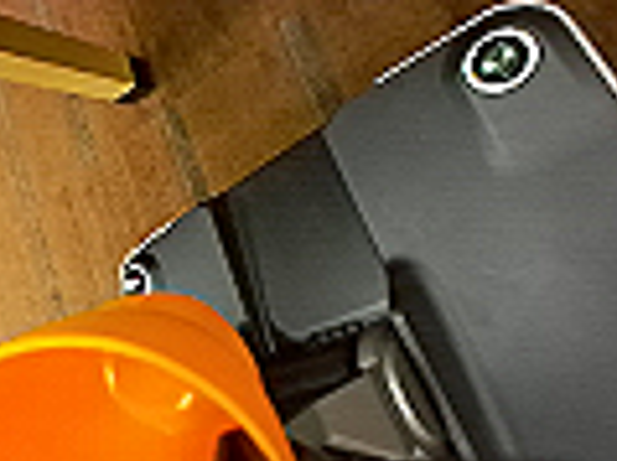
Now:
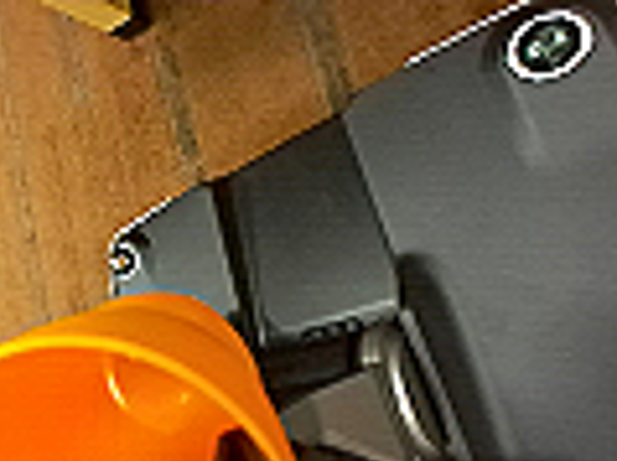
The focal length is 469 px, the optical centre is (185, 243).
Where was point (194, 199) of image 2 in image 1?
[195, 218]
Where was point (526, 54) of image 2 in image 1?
[480, 69]
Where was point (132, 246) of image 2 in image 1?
[142, 267]
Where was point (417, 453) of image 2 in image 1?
[417, 444]
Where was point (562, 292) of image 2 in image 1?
[535, 284]
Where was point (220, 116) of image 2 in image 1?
[212, 131]
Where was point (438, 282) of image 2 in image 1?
[424, 283]
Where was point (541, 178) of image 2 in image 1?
[507, 181]
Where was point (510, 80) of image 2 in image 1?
[470, 94]
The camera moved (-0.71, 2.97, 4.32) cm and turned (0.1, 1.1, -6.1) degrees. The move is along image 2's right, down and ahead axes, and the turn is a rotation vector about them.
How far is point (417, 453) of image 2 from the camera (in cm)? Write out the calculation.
In image 1: (417, 444)
Lens distortion: small
Corrected for the turn = (417, 444) rotated by (-0.1, -1.1, 6.1) degrees = (384, 466)
Shift in x = 384 - 417 = -33 px
Pixels from centre = 384 - 185 = 199 px
Depth = (focal length × move right - pixels from centre × move ahead) / shift = (469 × (-0.71) - 199 × 4.32) / (-33) = (-332.99 - 859.68) / (-33) = -1192.67 / (-33) = 36.1 cm
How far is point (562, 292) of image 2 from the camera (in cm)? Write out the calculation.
In image 1: (535, 284)
Lens distortion: small
Corrected for the turn = (535, 284) rotated by (-0.1, -1.1, 6.1) degrees = (515, 320)
Shift in x = 515 - 562 = -47 px
Pixels from centre = 515 - 185 = 330 px
Depth = (focal length × move right - pixels from centre × move ahead) / shift = (469 × (-0.71) - 330 × 4.32) / (-47) = (-332.99 - 1425.6) / (-47) = -1758.59 / (-47) = 37.4 cm
